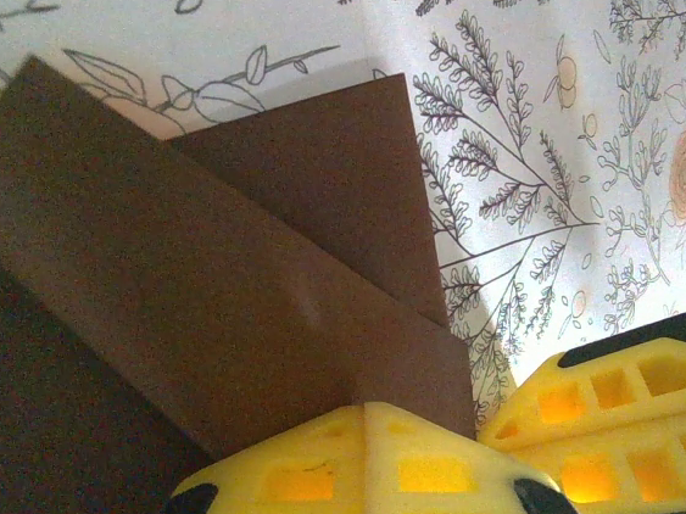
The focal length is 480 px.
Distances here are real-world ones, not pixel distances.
(1) I want to know how far the spot at pixel [155, 263] is from the spot at pixel [195, 44].
Solution: 3.2 centimeters
(2) From where this photo was taken, how far away is the spot at pixel [500, 12]?
Solution: 10.7 centimeters
(3) Can you tell how far the spot at pixel [528, 112] is from the camera?
Solution: 11.8 centimeters
(4) Judging from the image, how far is the spot at pixel [411, 110] from the spot at pixel [528, 112]?
Solution: 4.2 centimeters
(5) Is distance camera to the spot at pixel [653, 172] smaller than 40 centimeters?
Solution: Yes
(6) What's the 3D distance the spot at pixel [653, 172] to the spot at pixel [500, 12]?
Solution: 10.6 centimeters
(7) Report the depth value at the spot at pixel [423, 268].
Solution: 10.0 centimeters
(8) How far away from the viewer does the spot at pixel [155, 263] sit?
Solution: 6.6 centimeters
